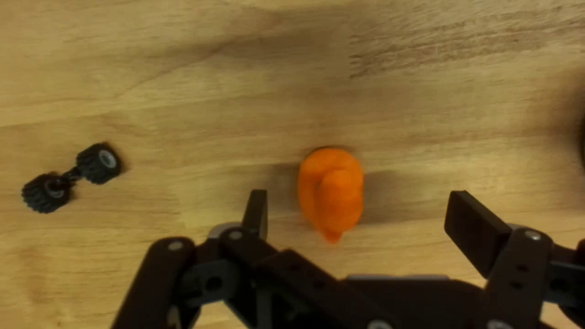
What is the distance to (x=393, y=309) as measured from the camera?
3.31 inches

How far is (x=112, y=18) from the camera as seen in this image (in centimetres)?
17.4

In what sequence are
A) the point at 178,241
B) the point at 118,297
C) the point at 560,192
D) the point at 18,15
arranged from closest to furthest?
the point at 178,241, the point at 18,15, the point at 560,192, the point at 118,297

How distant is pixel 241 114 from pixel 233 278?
0.10 metres

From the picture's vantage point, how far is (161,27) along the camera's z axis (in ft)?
0.58

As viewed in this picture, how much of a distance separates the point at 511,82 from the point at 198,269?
18.9 centimetres

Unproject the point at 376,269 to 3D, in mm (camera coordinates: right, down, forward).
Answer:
(56, 70, 226)

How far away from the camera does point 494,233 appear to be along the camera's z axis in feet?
0.41

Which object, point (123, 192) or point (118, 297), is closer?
point (123, 192)

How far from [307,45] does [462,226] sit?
0.384ft

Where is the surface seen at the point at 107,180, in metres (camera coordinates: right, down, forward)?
(-0.106, 0.008, 0.191)

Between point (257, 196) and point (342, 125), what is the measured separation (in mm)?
75

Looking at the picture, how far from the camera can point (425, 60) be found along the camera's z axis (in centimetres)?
18.3

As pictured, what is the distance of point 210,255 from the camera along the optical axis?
0.365 feet

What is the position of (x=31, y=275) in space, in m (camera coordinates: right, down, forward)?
(-0.178, 0.074, 0.227)

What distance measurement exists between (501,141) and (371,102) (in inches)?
3.21

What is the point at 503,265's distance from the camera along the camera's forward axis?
9.2 cm

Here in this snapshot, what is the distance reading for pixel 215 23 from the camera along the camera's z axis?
176mm

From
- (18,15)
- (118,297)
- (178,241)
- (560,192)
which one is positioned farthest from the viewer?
(118,297)

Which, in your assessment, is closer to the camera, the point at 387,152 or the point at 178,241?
the point at 178,241

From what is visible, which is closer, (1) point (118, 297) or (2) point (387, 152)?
(2) point (387, 152)

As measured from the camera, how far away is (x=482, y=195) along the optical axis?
20.8 cm

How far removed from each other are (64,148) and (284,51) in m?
0.14
